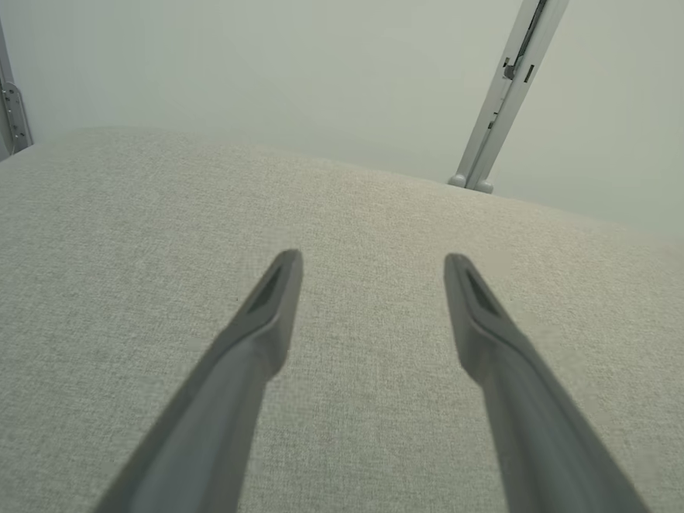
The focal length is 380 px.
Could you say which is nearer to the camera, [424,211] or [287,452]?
[287,452]

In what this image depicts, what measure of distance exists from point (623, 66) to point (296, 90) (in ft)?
2.17

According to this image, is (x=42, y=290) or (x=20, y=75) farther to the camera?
(x=20, y=75)

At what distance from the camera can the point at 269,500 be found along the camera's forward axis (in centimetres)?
18.1

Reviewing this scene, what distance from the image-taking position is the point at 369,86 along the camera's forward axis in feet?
2.48

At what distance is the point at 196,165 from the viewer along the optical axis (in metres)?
0.40

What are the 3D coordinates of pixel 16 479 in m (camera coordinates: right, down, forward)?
(-0.144, 0.099, 0.169)

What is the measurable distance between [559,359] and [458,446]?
113 mm

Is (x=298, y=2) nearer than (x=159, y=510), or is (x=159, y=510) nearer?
(x=159, y=510)

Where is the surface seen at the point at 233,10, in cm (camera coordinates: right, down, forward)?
(-20.1, -45.7, 68.6)

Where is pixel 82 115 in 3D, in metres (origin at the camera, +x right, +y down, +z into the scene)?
(-0.563, -0.308, 0.821)

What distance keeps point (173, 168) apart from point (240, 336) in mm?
357

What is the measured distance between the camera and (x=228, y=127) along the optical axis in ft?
2.69

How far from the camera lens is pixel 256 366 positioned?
0.253ft

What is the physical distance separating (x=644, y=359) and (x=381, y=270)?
223mm

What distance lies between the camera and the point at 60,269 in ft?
0.84

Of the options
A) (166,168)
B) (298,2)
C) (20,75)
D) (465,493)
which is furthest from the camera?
(20,75)

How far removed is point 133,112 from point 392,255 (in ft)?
2.48

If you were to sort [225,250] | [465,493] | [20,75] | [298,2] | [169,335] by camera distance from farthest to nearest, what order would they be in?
[20,75], [298,2], [225,250], [169,335], [465,493]

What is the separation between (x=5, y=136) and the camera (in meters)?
0.81

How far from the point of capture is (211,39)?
719mm

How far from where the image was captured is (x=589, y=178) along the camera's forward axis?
84.4 cm

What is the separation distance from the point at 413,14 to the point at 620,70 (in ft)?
1.43
